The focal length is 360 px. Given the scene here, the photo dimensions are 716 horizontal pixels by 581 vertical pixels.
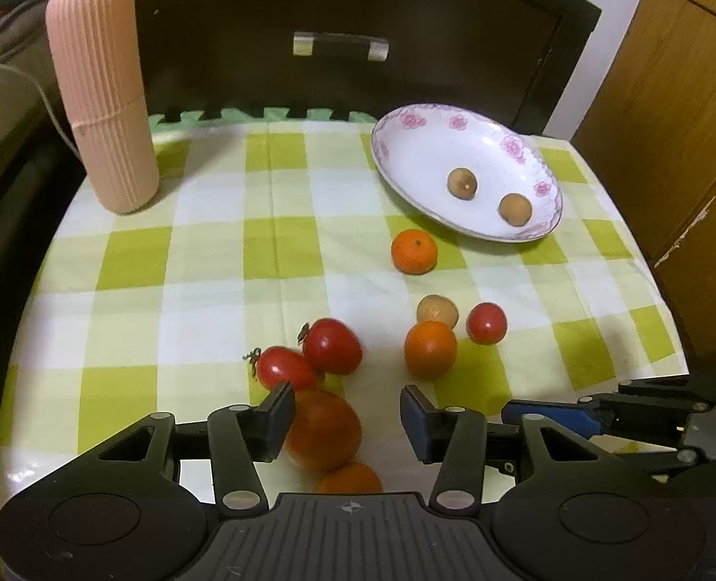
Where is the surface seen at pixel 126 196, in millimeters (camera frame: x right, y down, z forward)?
(-180, -76, 236)

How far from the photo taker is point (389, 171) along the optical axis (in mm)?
286

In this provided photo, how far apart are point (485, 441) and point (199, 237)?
0.239m

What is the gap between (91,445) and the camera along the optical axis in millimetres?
156

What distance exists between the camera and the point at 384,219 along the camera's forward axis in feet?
0.954

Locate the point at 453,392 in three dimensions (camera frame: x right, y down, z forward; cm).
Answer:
(6.2, 6.5, 22.1)

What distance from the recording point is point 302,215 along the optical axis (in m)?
0.279

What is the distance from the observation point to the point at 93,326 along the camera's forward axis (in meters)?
0.197

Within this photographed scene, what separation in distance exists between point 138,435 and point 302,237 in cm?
20.3

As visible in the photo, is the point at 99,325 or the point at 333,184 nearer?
the point at 99,325

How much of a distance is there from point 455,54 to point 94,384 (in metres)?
0.435

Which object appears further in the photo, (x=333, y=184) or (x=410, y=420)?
(x=333, y=184)

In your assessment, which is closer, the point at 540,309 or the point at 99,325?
the point at 99,325

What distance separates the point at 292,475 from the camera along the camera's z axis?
17.7 cm

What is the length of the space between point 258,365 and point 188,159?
22.1cm

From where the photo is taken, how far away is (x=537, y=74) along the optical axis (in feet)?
1.097

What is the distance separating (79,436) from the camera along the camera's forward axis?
156 millimetres
